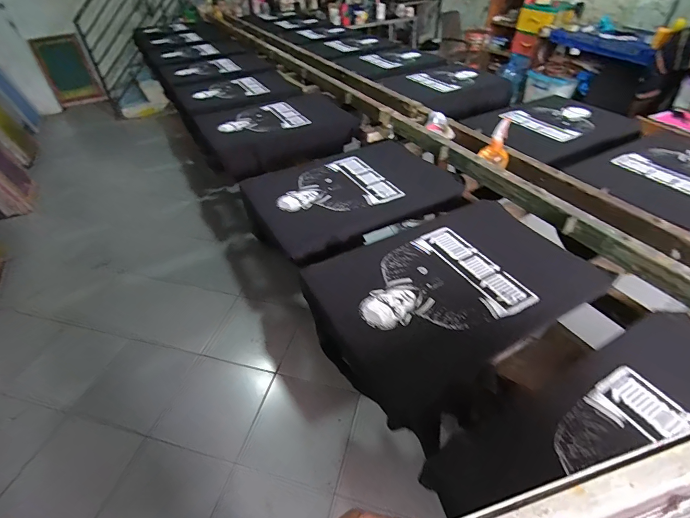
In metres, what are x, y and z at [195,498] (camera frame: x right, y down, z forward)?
(-0.533, 0.858, 1.310)

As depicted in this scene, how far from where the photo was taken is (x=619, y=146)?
1286 mm

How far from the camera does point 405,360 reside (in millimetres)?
741

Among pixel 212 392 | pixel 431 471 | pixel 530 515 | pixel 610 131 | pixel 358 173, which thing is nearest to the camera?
pixel 530 515

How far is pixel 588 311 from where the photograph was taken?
75.6 centimetres

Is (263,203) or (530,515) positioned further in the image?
(263,203)

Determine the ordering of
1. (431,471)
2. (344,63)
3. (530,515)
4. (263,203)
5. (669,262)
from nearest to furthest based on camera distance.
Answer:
1. (530,515)
2. (431,471)
3. (669,262)
4. (263,203)
5. (344,63)

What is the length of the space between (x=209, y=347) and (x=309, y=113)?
122.4 cm

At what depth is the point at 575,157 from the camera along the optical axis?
1.240m

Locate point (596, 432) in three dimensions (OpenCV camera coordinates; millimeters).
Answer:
(397, 274, 579)

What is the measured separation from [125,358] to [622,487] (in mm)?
1974

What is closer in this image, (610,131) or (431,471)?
(431,471)

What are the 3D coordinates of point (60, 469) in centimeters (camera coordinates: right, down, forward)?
(-105.8, 78.1, 136.0)

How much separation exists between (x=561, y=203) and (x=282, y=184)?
797mm

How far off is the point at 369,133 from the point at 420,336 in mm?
1092

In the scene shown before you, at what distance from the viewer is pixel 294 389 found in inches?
65.63

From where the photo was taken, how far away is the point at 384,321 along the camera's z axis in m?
0.738

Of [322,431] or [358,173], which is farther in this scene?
[322,431]

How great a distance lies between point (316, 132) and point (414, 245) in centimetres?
88.9

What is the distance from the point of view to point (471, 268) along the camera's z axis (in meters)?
0.866

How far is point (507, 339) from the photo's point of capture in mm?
720

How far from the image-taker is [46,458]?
54.06 inches

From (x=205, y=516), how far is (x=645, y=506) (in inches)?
53.00
